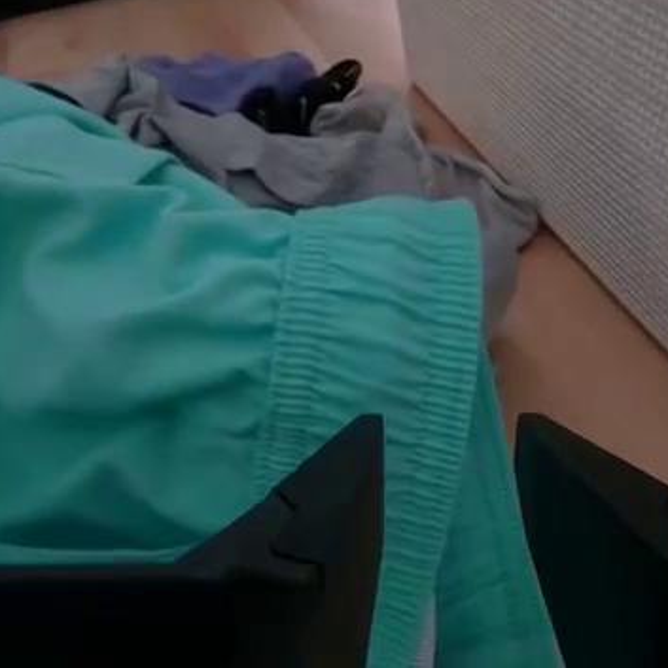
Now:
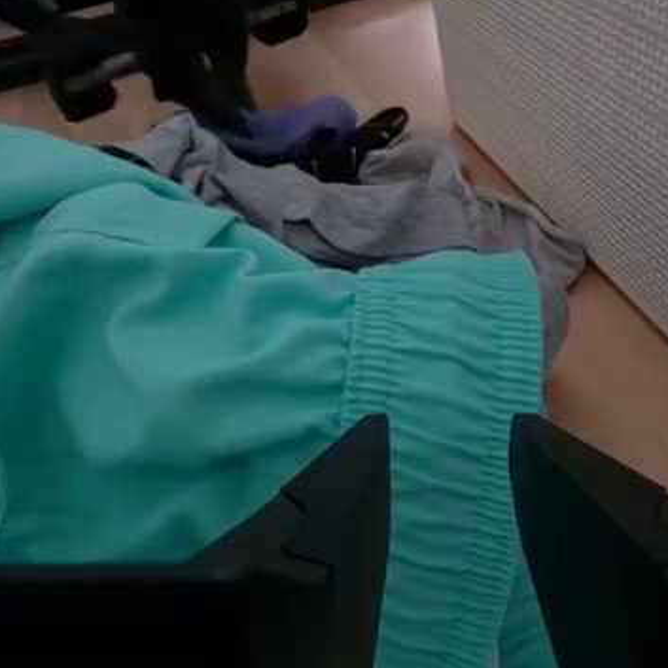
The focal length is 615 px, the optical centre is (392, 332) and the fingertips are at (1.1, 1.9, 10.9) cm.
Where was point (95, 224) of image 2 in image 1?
[11, 156]
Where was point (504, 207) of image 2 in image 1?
[458, 166]
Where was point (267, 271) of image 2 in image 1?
[196, 209]
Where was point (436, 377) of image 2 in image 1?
[371, 320]
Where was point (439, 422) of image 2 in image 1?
[374, 367]
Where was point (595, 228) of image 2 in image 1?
[547, 187]
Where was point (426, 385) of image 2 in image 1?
[361, 328]
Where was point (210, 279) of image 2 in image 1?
[136, 216]
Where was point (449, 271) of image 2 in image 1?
[389, 214]
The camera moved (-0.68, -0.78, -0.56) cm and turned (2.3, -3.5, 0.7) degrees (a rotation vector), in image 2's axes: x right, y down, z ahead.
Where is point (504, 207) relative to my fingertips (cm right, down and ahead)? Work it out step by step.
In image 1: (458, 166)
Lens distortion: small
Corrected for the turn = (458, 166) rotated by (-2.3, 3.5, -0.7) degrees = (494, 190)
Disparity in y = 190 - 207 = -17 px
Pixels from centre = 190 - 332 = -142 px
Depth = (focal length * move down - pixels from centre * move ahead) / disparity = (615 * (-0.78) - (-142) * (-0.56)) / (-17) = (-479.7 - 79.52) / (-17) = -559.22 / (-17) = 32.9 cm
Right of the camera = (x - centre x) * depth / focal length = (504 - 392) * 32.9 / 615 = 6.0 cm
Down from the camera = (y - centre y) * depth / focal length = (207 - 332) * 32.9 / 615 = -6.7 cm
Offset = (right, down, depth) - fingertips = (6.0, -6.7, 32.9) - (1.1, 1.9, 10.9) = (4.9, -8.6, 22.0) cm
Is that point where the fingertips would close? no
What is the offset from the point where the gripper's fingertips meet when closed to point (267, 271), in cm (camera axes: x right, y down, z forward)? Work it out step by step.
In image 1: (196, 209)
Lens distortion: small
Corrected for the turn = (196, 209) rotated by (-2.3, 3.5, -0.7) degrees = (237, 238)
Disparity in y = 238 - 271 = -33 px
Pixels from centre = 238 - 332 = -94 px
Depth = (focal length * move down - pixels from centre * move ahead) / disparity = (615 * (-0.78) - (-94) * (-0.56)) / (-33) = (-479.7 - 52.64) / (-33) = -532.34 / (-33) = 16.1 cm
Right of the camera = (x - centre x) * depth / focal length = (267 - 392) * 16.1 / 615 = -3.3 cm
Down from the camera = (y - centre y) * depth / focal length = (271 - 332) * 16.1 / 615 = -1.6 cm
Offset = (right, down, depth) - fingertips = (-3.3, -1.6, 16.1) - (1.1, 1.9, 10.9) = (-4.4, -3.5, 5.2) cm
Is that point where the fingertips would close? no
